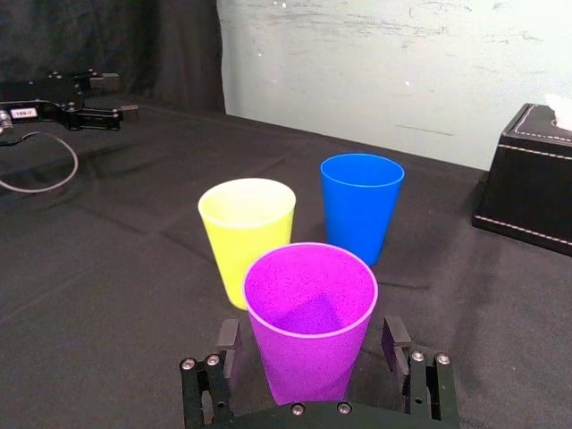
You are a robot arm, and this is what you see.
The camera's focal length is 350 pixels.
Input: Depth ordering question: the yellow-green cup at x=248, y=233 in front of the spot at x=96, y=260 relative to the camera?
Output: yep
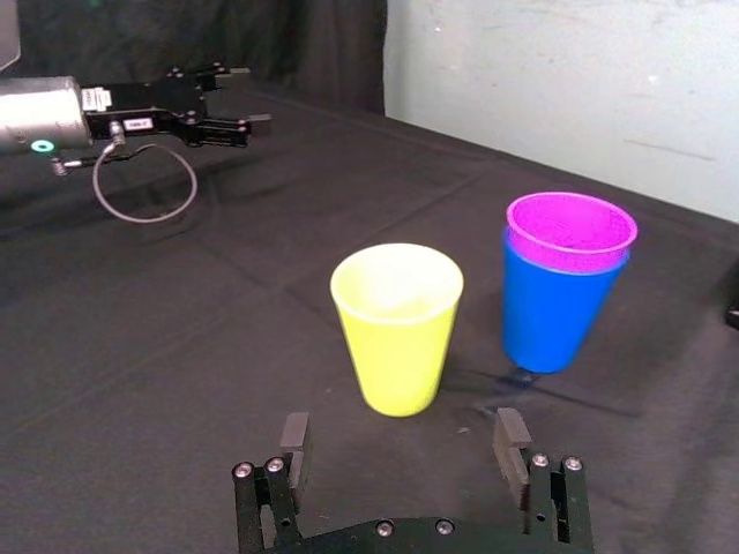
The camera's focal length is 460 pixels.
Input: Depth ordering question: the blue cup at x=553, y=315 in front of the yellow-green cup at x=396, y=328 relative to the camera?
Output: nope
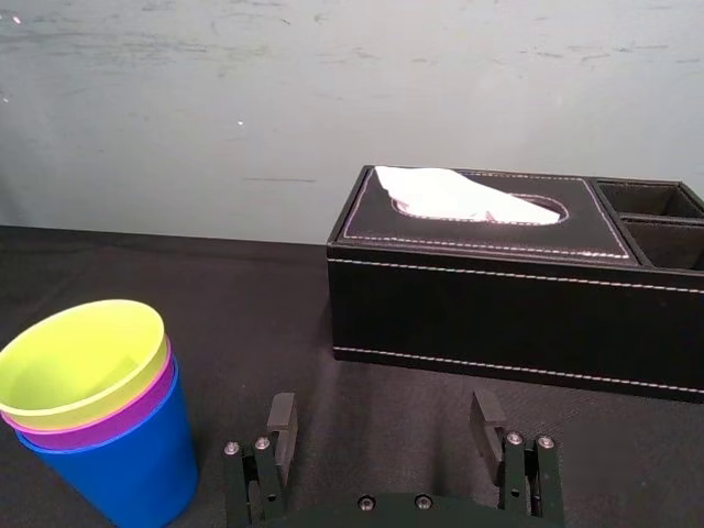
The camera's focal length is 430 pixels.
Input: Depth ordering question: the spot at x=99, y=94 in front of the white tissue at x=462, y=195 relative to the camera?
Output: nope
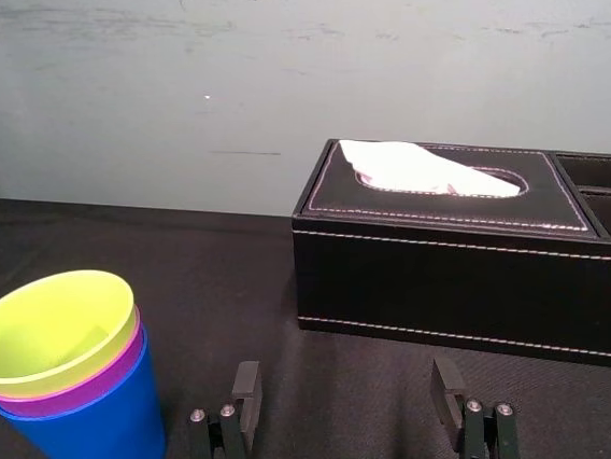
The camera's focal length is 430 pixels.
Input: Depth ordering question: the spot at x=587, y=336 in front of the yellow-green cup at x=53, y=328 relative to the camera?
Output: nope
